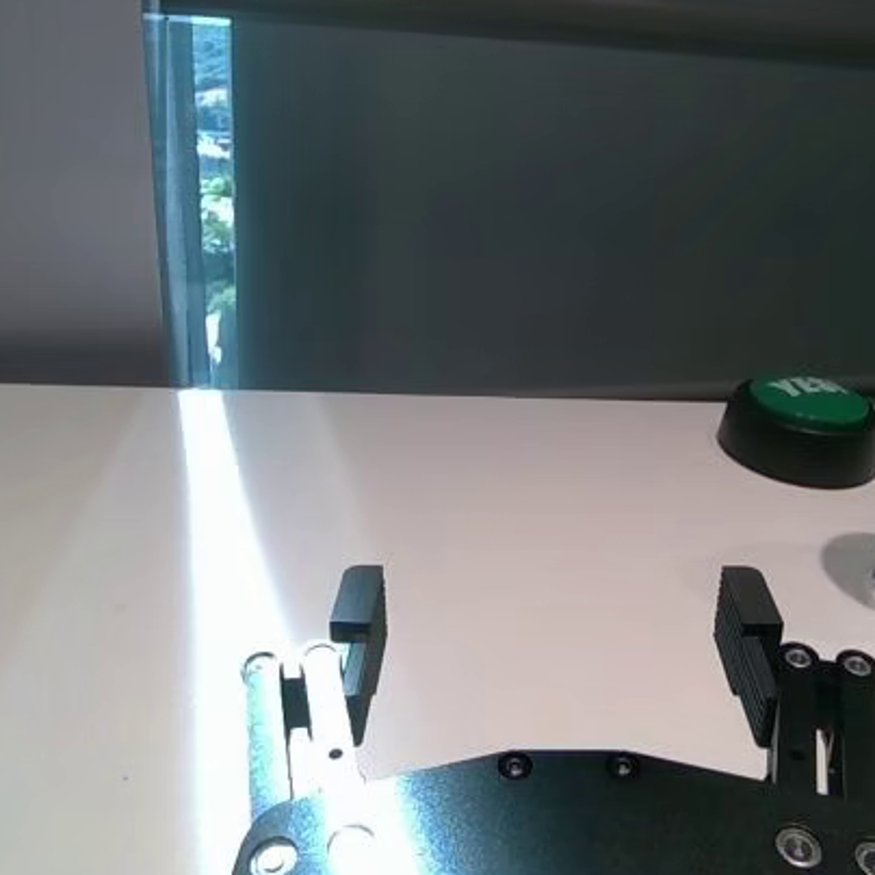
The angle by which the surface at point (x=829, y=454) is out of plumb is 11 degrees.
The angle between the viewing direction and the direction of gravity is 64 degrees.
